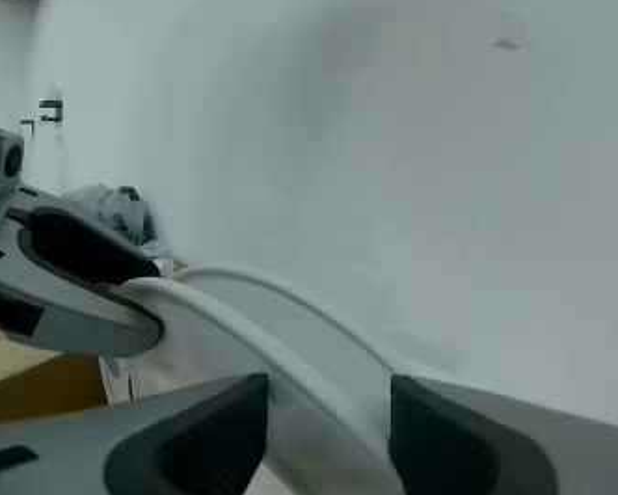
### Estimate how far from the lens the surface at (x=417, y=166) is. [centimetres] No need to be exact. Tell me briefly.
In this image, the depth of the surface at (x=417, y=166) is roughly 30 cm.

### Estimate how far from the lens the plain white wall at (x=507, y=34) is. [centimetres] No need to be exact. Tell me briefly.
In this image, the depth of the plain white wall at (x=507, y=34) is roughly 21 cm.

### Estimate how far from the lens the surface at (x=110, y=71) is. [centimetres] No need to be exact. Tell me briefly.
In this image, the depth of the surface at (x=110, y=71) is roughly 68 cm.

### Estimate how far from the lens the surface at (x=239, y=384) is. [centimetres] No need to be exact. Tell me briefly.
In this image, the depth of the surface at (x=239, y=384) is roughly 10 cm.

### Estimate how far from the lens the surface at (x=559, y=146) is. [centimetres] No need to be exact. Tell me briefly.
In this image, the depth of the surface at (x=559, y=146) is roughly 21 cm.

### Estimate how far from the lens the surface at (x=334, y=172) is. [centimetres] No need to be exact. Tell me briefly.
In this image, the depth of the surface at (x=334, y=172) is roughly 36 cm.

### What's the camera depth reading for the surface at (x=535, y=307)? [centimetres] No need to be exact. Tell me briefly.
Seen from the camera, the surface at (x=535, y=307) lies at a depth of 26 cm.

